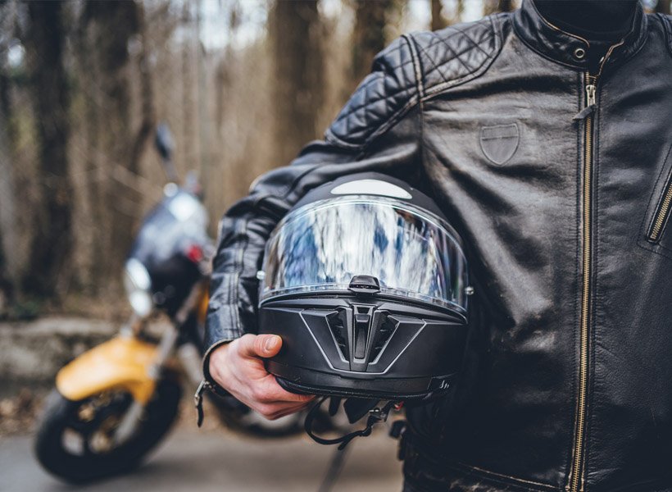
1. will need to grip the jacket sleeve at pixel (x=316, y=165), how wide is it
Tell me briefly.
15.6 centimetres wide.
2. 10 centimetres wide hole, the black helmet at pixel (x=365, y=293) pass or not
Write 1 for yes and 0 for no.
0
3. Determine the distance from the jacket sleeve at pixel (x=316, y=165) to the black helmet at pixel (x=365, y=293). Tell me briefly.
Roughly 21.0 centimetres in a straight line.
